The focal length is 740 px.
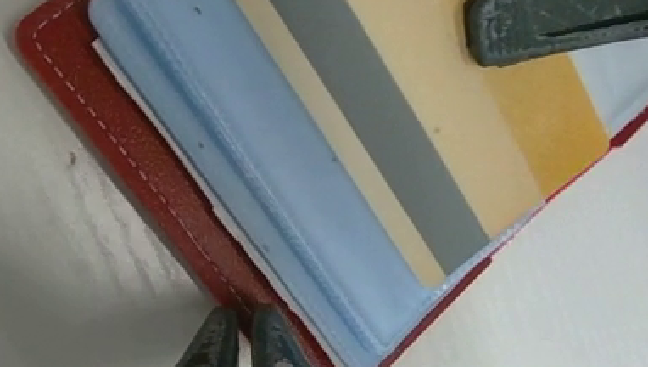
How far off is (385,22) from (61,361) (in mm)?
91

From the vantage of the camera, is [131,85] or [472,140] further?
[472,140]

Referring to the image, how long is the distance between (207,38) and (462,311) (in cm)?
9.0

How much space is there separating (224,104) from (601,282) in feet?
0.39

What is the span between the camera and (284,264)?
145mm

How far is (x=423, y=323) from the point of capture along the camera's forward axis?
0.17 meters

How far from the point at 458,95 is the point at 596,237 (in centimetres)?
6.9

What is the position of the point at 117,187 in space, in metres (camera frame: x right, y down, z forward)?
(-0.040, 0.001, 0.139)

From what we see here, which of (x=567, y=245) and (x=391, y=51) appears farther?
(x=567, y=245)

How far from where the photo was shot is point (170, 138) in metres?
0.14

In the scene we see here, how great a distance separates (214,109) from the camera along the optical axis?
135 mm

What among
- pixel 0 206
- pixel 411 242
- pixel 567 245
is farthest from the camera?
pixel 567 245

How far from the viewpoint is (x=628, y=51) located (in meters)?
0.18

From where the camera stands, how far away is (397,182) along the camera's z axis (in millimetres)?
151

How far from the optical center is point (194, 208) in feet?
0.47

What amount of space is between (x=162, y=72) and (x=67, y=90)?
18mm

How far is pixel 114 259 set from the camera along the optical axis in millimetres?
139

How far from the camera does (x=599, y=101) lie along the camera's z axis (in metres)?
0.18

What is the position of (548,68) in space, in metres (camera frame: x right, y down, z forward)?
(0.047, -0.024, 0.164)

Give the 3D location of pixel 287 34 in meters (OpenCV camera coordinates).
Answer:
(-0.007, -0.028, 0.140)

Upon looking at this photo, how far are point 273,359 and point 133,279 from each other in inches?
1.75

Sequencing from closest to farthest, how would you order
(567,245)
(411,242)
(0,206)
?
(0,206)
(411,242)
(567,245)

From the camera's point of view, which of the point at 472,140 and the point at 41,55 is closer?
the point at 41,55
